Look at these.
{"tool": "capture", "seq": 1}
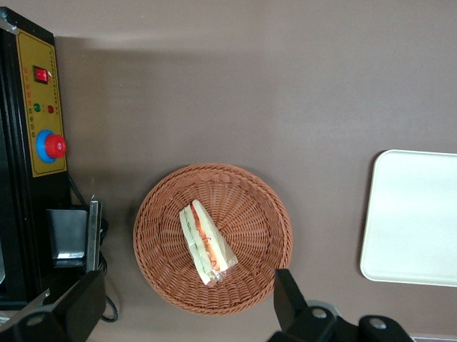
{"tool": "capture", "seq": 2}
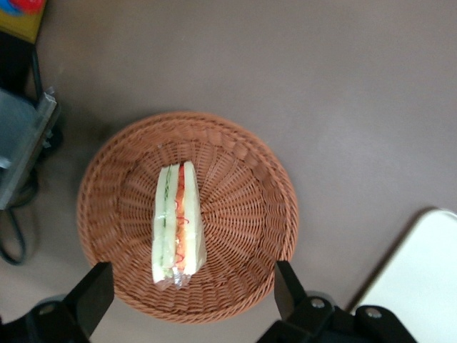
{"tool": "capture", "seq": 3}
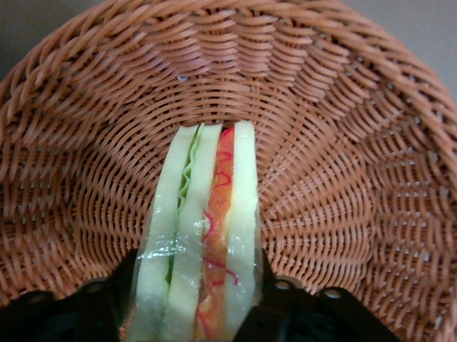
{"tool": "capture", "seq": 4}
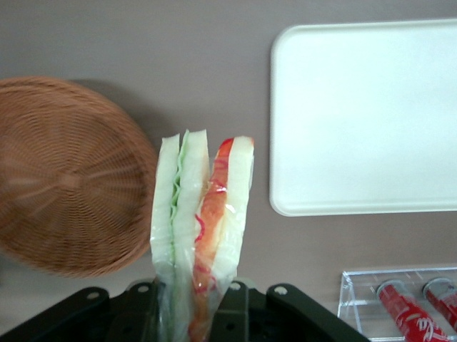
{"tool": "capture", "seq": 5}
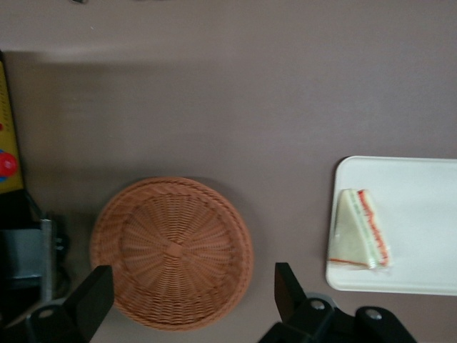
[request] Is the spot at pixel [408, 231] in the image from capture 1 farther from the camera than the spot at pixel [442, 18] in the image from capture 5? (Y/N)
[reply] Y
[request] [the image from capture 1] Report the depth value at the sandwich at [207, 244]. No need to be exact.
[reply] approximately 0.49 m
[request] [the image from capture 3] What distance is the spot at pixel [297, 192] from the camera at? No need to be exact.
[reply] approximately 0.18 m
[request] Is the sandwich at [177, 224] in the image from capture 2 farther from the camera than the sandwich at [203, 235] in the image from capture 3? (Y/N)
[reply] Y
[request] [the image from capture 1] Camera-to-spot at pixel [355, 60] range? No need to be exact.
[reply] approximately 0.54 m
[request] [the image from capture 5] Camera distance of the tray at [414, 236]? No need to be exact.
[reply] approximately 0.53 m
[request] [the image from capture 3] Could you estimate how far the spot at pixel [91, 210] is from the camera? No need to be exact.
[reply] approximately 0.19 m
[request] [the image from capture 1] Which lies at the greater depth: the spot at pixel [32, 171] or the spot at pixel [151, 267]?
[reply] the spot at pixel [151, 267]
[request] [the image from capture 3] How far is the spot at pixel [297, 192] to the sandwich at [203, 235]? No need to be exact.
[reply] approximately 0.08 m
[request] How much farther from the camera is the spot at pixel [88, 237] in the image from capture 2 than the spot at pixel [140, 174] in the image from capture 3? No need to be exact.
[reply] 0.18 m
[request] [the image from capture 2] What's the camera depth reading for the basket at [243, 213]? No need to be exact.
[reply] approximately 0.40 m
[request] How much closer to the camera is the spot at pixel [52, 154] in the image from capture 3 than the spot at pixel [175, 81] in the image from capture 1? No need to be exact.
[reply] 0.38 m
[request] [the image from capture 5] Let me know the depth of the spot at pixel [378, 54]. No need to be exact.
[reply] approximately 0.49 m
